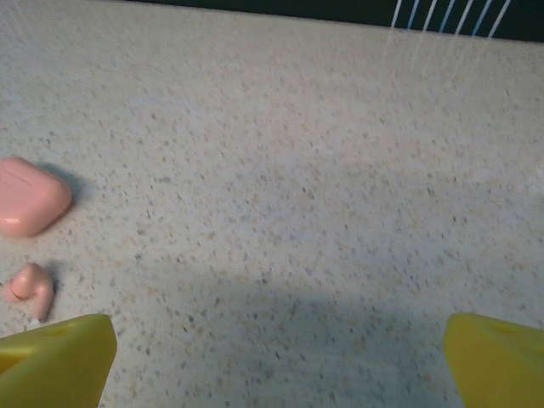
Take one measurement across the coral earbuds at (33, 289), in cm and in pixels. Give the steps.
True span ≈ 2.2 cm
Edges: (13, 277), (52, 301)
Apparent span = √((52 - 13)² + (301 - 277)²) = 46 px
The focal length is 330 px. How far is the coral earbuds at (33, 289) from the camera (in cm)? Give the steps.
Depth = focal length · true span / apparent span = 330 · 2.2 / 46 = 15.8 cm
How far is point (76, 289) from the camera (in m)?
0.179
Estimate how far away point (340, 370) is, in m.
0.158
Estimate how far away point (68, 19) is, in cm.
38.5
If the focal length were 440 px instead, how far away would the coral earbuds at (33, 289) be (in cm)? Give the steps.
Depth = focal length · true span / apparent span = 440 · 2.2 / 46 = 21.0 cm
